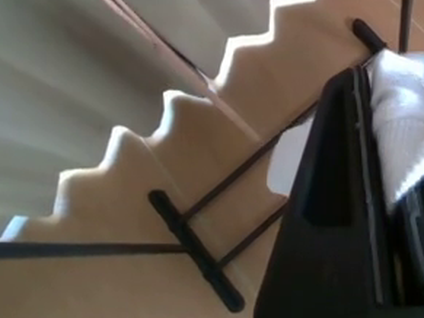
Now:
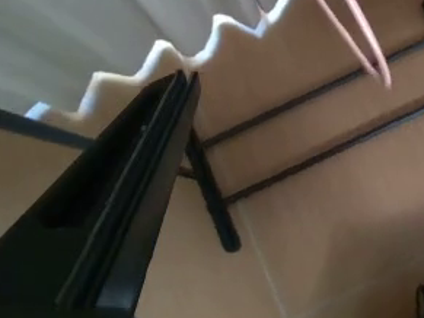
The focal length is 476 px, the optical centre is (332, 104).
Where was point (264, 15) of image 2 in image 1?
[211, 81]
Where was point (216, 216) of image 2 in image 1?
[214, 282]
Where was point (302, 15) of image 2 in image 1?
[245, 71]
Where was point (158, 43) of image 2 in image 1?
[115, 129]
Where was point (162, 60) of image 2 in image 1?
[123, 145]
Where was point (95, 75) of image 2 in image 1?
[62, 174]
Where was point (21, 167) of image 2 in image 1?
[12, 289]
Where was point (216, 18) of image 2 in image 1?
[166, 94]
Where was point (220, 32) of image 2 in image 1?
[173, 107]
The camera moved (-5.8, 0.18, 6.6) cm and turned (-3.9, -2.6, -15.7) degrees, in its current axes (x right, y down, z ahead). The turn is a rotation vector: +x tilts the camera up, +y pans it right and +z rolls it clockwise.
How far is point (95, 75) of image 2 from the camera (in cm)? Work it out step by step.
In image 1: (62, 174)
Lens distortion: small
Corrected for the turn = (62, 174) rotated by (3.9, 2.6, 15.7) degrees = (86, 70)
Parallax in x = 86 - 95 = -9 px, too small to triangulate
Estimated depth ≈ 128.0 cm
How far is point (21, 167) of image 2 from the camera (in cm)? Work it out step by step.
In image 1: (12, 289)
Lens distortion: small
Corrected for the turn = (12, 289) rotated by (3.9, 2.6, 15.7) degrees = (16, 163)
Parallax in x = 16 - 21 = -5 px, too small to triangulate
Estimated depth ≈ 129.5 cm
